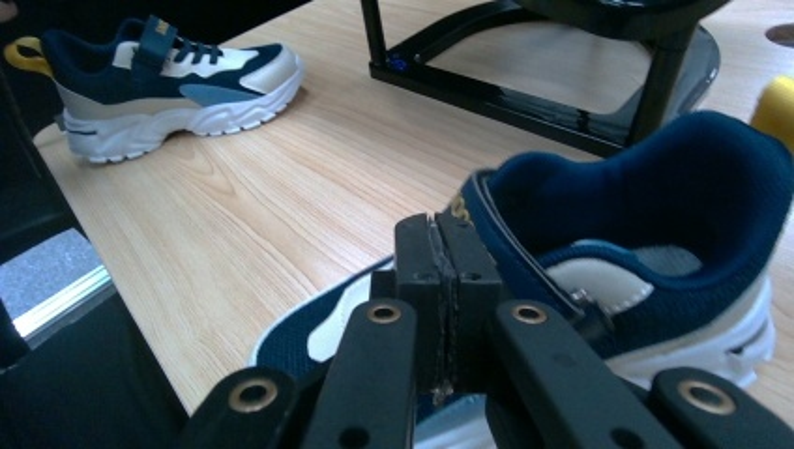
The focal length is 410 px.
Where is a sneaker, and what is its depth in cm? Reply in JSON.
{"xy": [150, 85], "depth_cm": 33.7}
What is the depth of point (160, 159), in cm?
36.3
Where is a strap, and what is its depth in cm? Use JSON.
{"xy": [25, 62], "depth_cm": 32.8}
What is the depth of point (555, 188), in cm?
15.9
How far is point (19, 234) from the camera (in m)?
0.36
